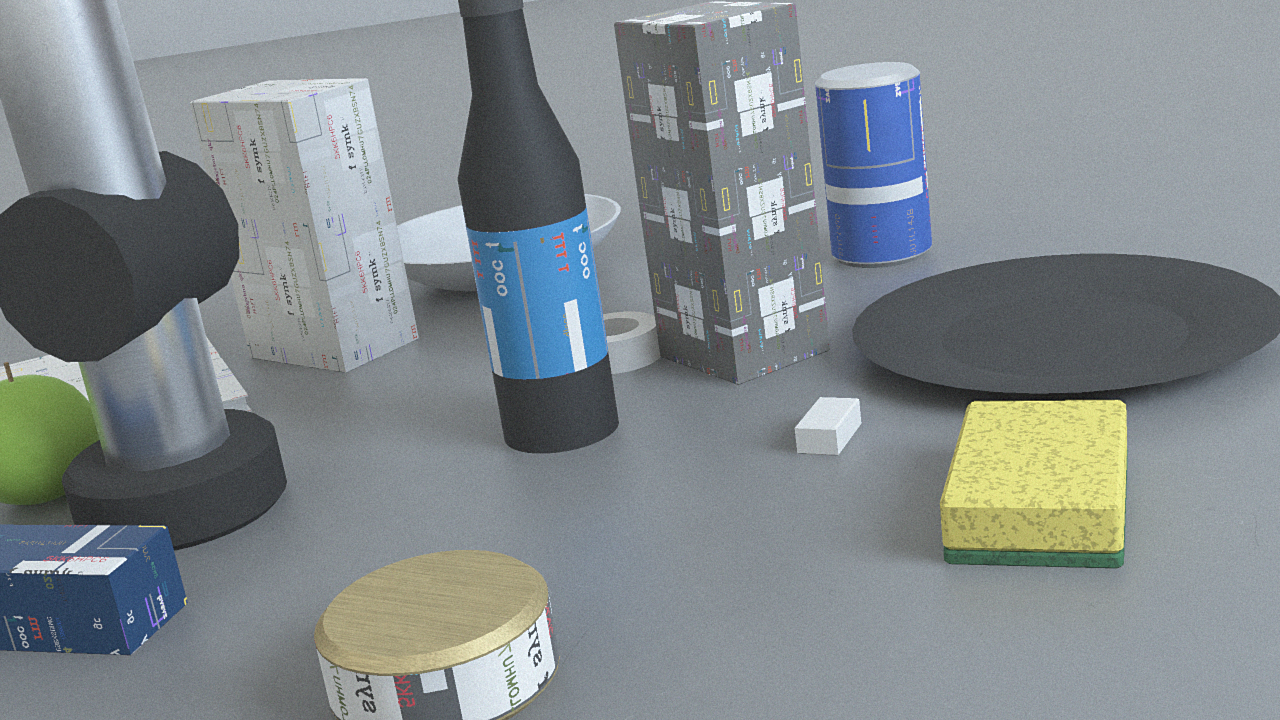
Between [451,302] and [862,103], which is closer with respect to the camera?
[862,103]

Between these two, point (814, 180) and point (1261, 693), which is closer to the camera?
point (1261, 693)

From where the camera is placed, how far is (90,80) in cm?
64.7

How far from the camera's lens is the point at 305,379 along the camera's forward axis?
2.979 ft

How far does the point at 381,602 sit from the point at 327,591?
10.1 centimetres

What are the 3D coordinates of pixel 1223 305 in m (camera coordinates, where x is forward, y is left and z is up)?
(0.782, -0.306, 0.029)

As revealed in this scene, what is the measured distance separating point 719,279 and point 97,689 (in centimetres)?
36.5

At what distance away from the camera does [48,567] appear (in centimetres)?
60.3

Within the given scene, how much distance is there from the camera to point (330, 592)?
2.077 feet

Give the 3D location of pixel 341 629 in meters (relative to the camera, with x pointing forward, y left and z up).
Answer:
(0.526, 0.105, -0.095)

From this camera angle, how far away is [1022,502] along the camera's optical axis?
1.853 feet

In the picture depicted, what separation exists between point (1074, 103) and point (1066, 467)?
33.37 inches

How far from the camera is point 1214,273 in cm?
82.2

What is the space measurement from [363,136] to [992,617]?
0.517 meters

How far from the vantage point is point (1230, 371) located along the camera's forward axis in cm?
72.5

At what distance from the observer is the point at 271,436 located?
0.729 metres

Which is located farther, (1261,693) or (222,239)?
(222,239)

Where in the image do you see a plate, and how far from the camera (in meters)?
(1069, 323), 0.807 meters
